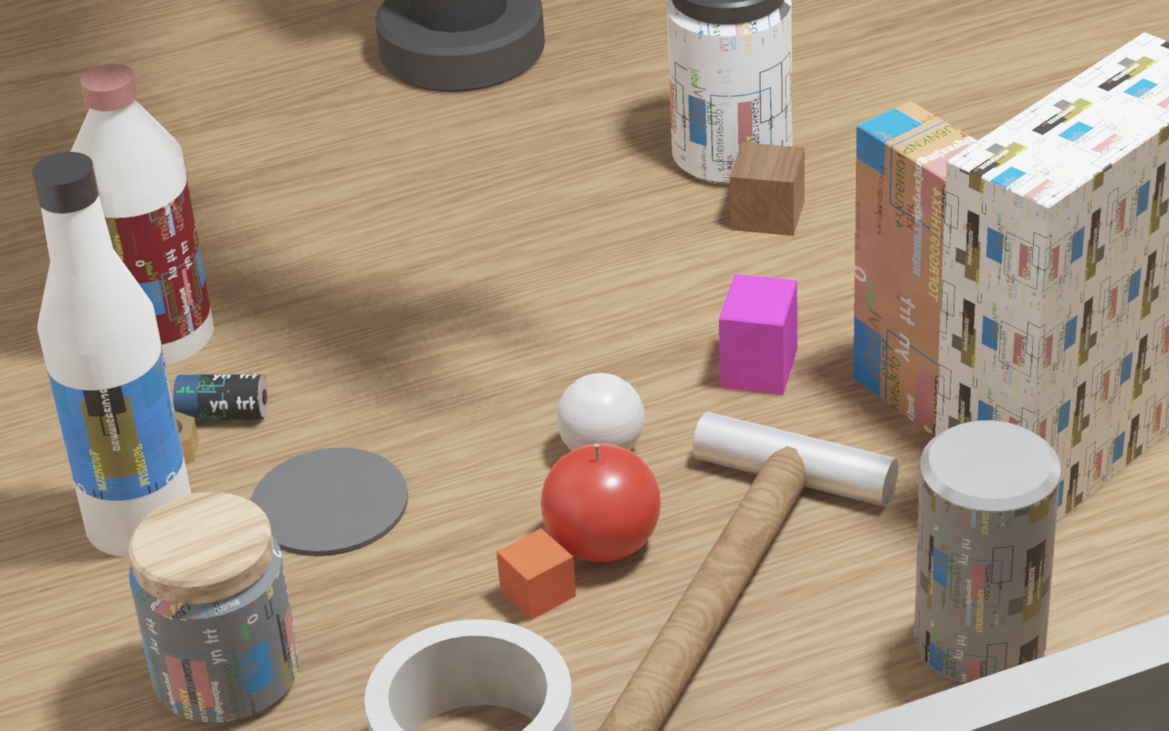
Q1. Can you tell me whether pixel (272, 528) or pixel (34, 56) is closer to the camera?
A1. Pixel (272, 528) is closer to the camera.

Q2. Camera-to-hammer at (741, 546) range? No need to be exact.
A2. 1.3 m.

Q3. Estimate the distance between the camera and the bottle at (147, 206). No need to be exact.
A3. Its depth is about 1.4 m.

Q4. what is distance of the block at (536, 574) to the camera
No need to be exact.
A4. Estimated at 1.3 m.

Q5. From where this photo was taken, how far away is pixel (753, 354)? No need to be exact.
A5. Looks like 1.4 m.

